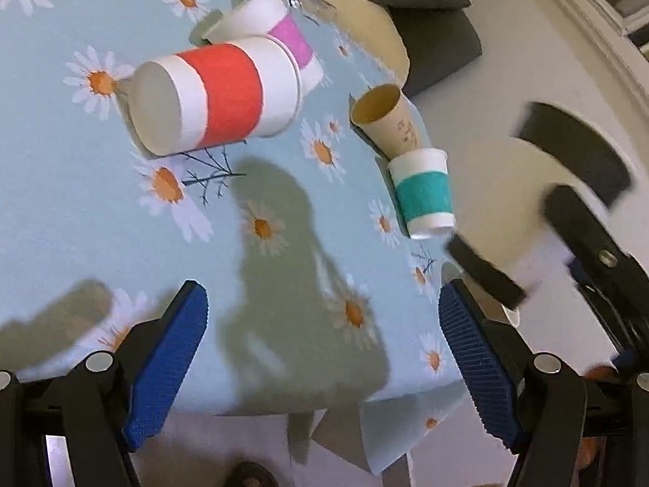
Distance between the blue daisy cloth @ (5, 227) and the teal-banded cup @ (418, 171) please 39 cm
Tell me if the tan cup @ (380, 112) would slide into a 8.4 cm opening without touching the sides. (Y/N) Y
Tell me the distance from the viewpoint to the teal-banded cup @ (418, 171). 43 cm
